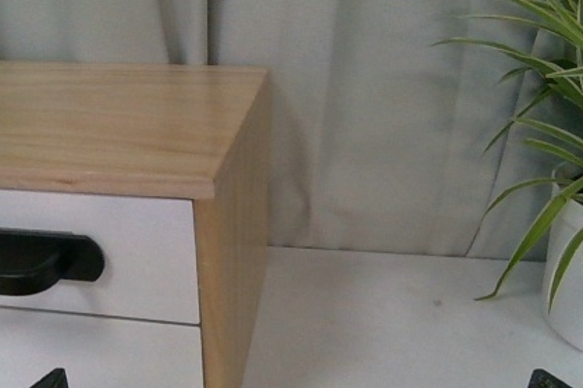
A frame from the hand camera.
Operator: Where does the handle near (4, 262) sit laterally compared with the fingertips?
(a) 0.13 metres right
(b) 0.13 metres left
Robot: (b) 0.13 metres left
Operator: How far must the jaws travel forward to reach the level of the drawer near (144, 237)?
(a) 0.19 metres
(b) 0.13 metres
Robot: (a) 0.19 metres
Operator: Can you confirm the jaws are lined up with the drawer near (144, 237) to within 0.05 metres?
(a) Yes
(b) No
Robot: (b) No
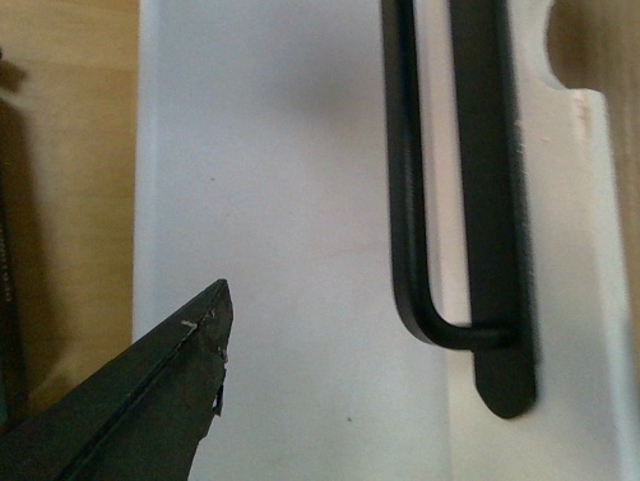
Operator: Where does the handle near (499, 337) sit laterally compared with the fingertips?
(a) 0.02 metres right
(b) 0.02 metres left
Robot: (a) 0.02 metres right
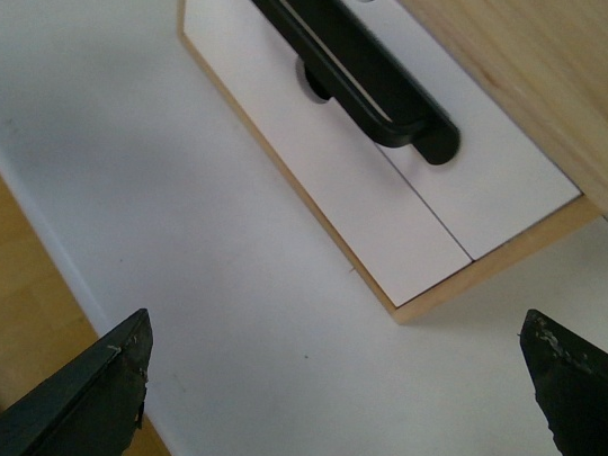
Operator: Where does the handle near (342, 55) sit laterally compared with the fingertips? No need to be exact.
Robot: 0.02 metres right
